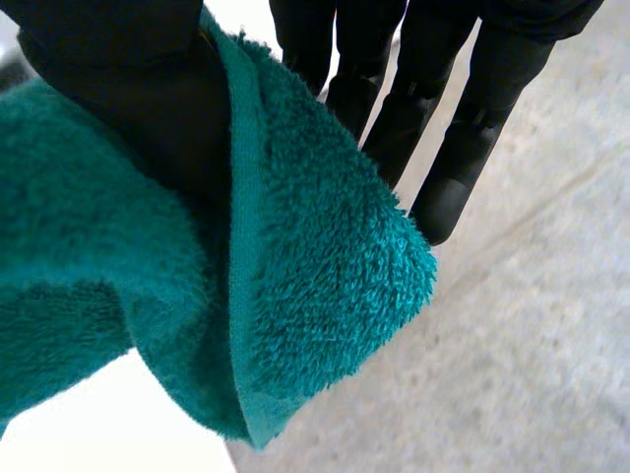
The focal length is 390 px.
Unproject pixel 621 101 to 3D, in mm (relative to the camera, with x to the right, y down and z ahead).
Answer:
(617, -261, 764)

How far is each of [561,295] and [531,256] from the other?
8.0 cm

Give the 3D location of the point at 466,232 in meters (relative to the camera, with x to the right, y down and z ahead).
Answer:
(0.298, -0.003, 0.748)

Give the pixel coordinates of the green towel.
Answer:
(315,297)

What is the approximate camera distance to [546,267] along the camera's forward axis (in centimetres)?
67.8

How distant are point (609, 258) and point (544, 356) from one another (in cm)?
20.5

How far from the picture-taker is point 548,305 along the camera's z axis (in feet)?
2.14

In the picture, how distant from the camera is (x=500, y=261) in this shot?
70.6 cm

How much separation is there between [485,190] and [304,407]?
1.781 ft

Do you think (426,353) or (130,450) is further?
(426,353)

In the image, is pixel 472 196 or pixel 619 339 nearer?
pixel 619 339

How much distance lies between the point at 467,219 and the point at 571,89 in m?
0.37

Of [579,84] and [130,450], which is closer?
[130,450]

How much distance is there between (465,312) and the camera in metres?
0.69

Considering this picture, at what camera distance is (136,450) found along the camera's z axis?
49.5 cm

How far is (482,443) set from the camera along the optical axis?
0.60m

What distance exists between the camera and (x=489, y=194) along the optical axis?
2.508 ft

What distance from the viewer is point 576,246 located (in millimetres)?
678
